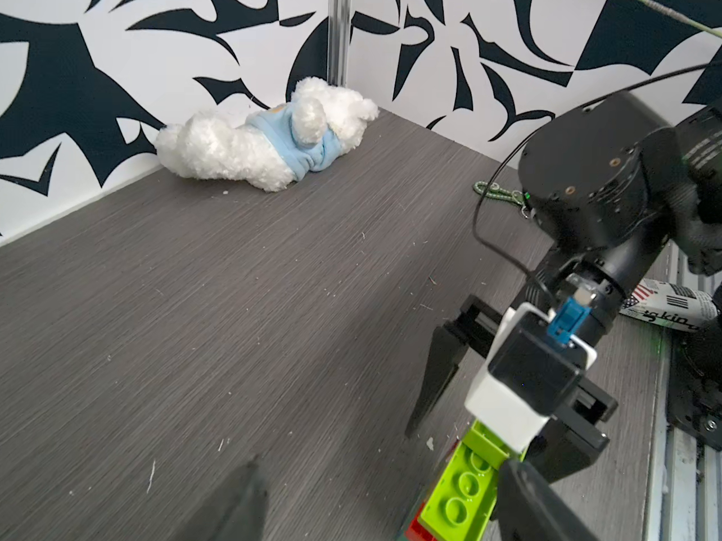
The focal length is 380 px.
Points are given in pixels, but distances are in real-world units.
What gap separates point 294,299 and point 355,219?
164 millimetres

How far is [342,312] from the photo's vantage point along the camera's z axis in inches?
17.45

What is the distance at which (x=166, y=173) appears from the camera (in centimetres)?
57.7

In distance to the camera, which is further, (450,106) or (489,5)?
(450,106)

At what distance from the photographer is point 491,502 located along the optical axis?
0.21 metres

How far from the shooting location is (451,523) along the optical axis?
7.86 inches

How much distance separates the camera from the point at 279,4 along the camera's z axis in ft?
2.22

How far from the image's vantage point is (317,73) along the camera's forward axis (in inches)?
33.27

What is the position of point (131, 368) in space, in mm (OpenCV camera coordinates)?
(-223, 90, 374)

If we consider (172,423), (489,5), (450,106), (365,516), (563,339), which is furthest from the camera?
(450,106)

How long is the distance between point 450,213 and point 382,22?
0.45 m

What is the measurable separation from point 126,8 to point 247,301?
378 mm

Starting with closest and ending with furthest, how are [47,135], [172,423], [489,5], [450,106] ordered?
1. [172,423]
2. [47,135]
3. [489,5]
4. [450,106]

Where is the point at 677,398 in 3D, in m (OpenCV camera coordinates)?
(0.351, 0.133, 0.403)

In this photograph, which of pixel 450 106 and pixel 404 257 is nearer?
pixel 404 257

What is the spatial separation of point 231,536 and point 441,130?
2.779ft

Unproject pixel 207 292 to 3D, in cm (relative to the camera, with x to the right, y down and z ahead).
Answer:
(-17.6, 2.4, 44.2)

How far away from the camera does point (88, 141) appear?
0.51 metres

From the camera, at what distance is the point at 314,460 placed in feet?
1.10

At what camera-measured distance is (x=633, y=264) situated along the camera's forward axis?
21.9 centimetres

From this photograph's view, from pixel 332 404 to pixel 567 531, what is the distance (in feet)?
1.05

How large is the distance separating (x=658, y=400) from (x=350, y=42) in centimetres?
82.9

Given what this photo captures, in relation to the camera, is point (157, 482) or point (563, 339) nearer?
point (563, 339)
